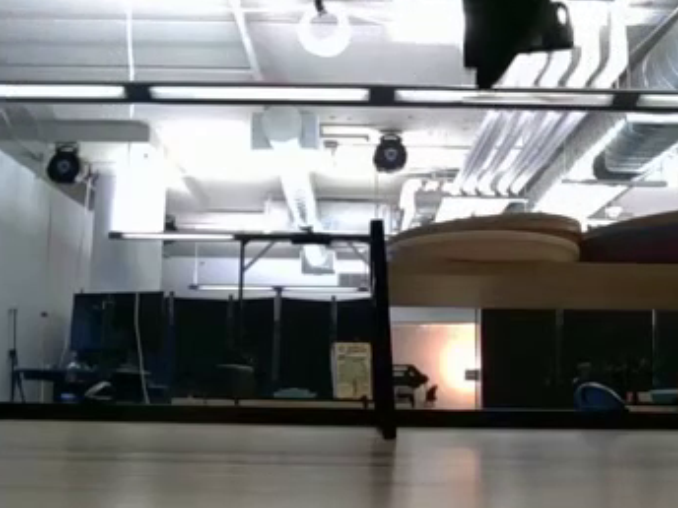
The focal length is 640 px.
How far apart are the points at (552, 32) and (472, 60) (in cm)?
13.1
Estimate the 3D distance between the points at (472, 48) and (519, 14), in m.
0.05
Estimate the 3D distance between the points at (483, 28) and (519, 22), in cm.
4.0
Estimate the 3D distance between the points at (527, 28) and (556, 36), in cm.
8.5
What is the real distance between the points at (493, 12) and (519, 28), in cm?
3.5
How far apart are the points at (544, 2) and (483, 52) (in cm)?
6.7
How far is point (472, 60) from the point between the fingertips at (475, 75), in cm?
1.3
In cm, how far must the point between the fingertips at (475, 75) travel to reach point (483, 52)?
1.8
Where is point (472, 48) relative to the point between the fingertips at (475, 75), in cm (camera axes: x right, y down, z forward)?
-0.5, -1.4, -1.1
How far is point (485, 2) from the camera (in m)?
0.41
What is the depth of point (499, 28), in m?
0.41
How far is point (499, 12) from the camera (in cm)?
40.9
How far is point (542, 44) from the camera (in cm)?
50.7
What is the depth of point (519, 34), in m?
0.43
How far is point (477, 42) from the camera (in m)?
0.42
